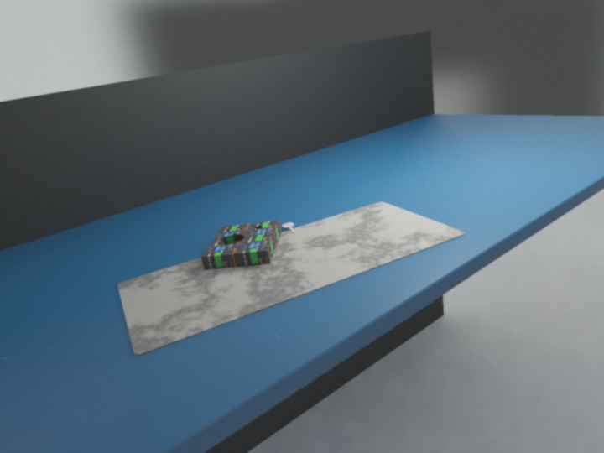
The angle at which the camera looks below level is 21°.
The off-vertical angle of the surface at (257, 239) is 90°.
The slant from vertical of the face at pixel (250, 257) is 0°.
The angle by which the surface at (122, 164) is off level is 90°.
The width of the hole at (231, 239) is 4.7 centimetres.
